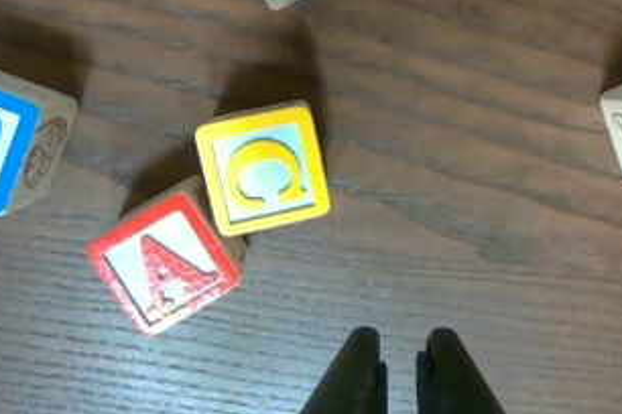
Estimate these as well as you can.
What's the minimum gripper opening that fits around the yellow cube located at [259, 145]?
1.2 in
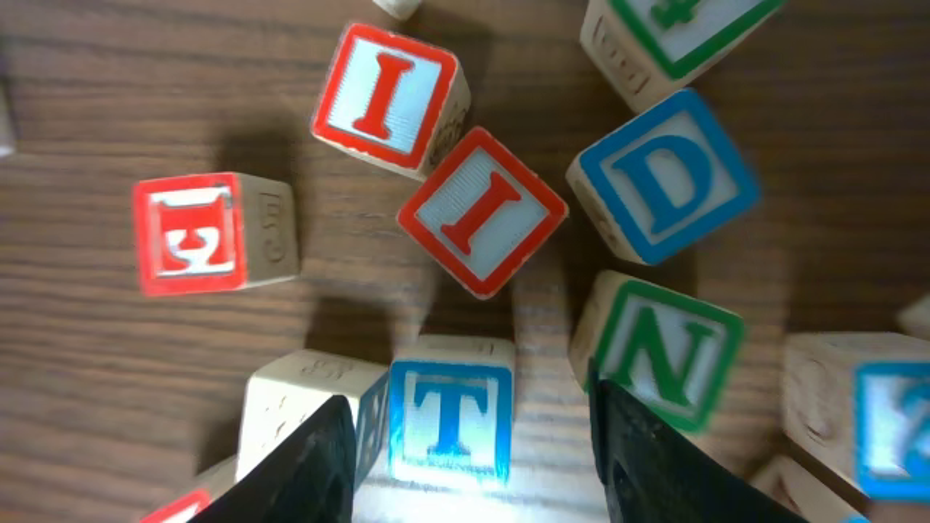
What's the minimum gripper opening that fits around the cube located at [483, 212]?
1.2 in
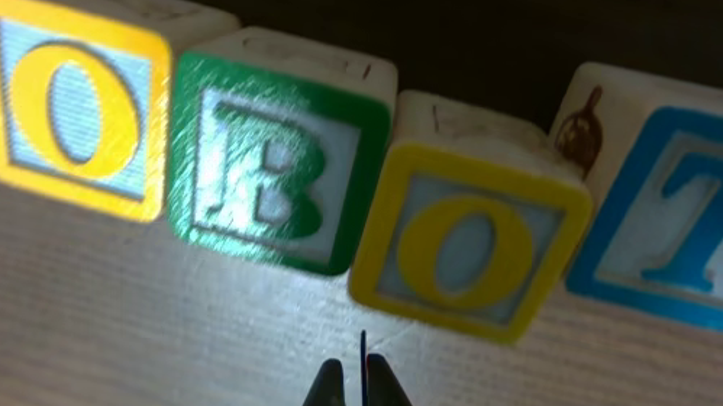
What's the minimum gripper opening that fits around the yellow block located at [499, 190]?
1.2 in
